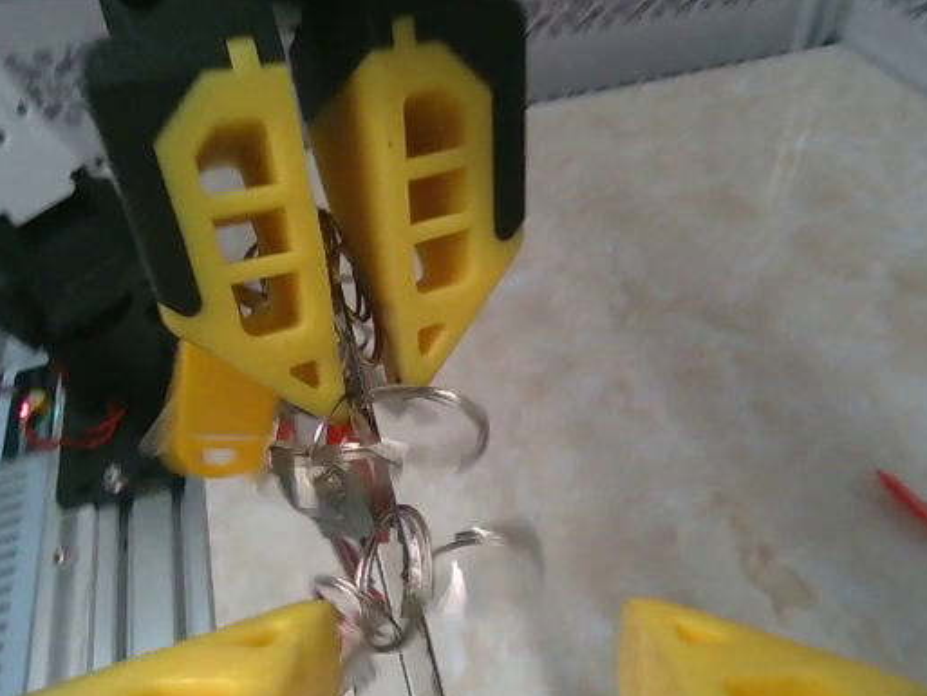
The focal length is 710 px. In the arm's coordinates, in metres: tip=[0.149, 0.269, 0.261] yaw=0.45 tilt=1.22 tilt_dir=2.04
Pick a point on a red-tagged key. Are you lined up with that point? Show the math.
Red-tagged key: pixel (895, 485)
Spot straight below the gripper: below the image
Offset right in the image ≈ 0.218 m
Offset up in the image ≈ 0.183 m
Image right, in the arm's axes = (cos(yaw), sin(yaw)) = (cos(0.45), sin(0.45)) = (0.900, 0.435)
Image up, in the arm's axes = (-sin(yaw), cos(yaw)) = (-0.435, 0.900)
Move = offset right × image right + offset up × image up = 0.218 × (0.900, 0.435) + 0.183 × (-0.435, 0.900) = (0.117, 0.260) m
Goal = tip + move = (0.149, 0.269) + (0.117, 0.260) = (0.266, 0.529) m
Length of the move = √(0.117² + 0.260²) = 0.285 m
Lined up (within 0.02 m)? 0.285 ≥ 0.02, so no
